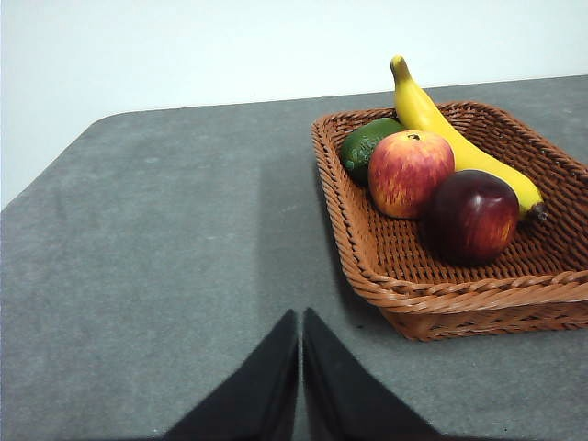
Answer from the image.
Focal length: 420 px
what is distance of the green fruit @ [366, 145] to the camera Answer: 38.5cm
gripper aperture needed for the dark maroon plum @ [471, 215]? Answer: 5.9cm
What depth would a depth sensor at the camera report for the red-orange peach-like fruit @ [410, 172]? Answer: 32.1cm
